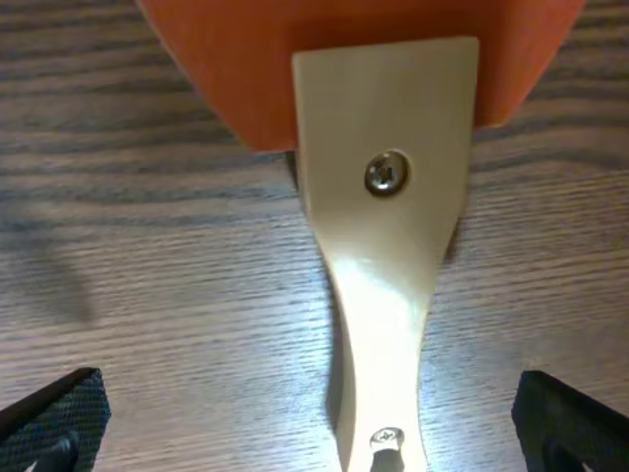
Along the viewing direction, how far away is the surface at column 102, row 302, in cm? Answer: Close to 10.6 cm.
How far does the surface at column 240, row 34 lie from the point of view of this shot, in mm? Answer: I'd say 73 mm.
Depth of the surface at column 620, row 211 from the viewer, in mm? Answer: 119 mm, roughly.
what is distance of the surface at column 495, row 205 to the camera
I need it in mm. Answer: 112 mm or so.
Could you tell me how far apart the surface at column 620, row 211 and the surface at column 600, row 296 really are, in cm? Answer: Roughly 2.8 cm.
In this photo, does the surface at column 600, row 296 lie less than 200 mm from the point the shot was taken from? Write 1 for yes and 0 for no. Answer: 1
